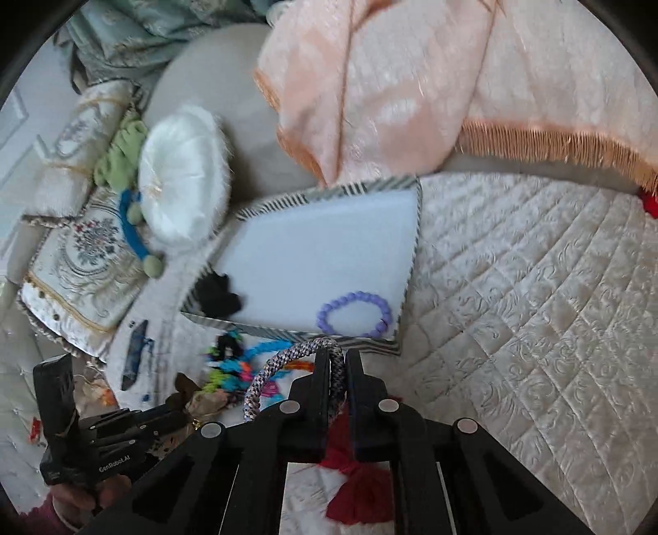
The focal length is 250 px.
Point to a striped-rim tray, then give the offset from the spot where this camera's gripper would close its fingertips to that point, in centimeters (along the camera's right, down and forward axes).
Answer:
[287,333], offset (-4.1, 0.2, 10.2)

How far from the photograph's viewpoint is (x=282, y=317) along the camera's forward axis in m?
0.290

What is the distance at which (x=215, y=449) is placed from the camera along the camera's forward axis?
52 millimetres

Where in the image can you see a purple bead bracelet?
(353, 315)

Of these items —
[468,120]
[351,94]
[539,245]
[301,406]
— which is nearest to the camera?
[301,406]

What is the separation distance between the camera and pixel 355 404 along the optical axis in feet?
0.245

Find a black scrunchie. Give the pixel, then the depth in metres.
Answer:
(217,298), 0.307 metres

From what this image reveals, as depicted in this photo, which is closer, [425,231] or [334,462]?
[334,462]

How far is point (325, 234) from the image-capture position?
34.4 cm

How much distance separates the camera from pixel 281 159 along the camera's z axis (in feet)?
1.598

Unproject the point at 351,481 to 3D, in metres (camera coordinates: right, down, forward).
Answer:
(0.014, 0.129, 0.138)

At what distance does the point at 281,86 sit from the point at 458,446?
0.522 m

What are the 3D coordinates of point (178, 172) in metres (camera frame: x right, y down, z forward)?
(-0.331, -0.259, 0.434)

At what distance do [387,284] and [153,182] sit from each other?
2.042ft

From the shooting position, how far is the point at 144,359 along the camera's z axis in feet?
1.228

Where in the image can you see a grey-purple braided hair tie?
(271,370)

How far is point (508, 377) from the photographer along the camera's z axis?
153 millimetres

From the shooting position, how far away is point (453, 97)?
0.718 ft

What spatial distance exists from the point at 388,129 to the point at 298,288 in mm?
265

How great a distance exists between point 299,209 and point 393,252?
19.8 cm

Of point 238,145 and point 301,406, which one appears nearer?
point 301,406
